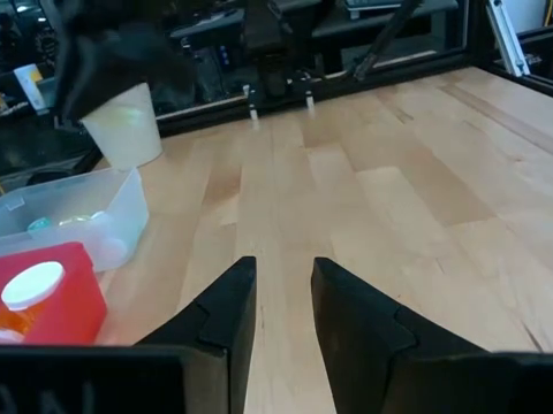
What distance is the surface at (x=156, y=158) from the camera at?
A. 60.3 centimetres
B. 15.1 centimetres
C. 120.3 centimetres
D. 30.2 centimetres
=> A
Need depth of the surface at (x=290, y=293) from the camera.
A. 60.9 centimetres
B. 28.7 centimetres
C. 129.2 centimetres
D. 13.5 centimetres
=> B
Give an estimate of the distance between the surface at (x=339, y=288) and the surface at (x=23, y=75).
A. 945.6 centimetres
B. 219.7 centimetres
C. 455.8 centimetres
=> B
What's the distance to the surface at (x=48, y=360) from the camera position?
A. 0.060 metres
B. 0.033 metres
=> B
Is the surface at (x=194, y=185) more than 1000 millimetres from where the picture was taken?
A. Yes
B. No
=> B
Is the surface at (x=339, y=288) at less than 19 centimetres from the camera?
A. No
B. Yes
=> B
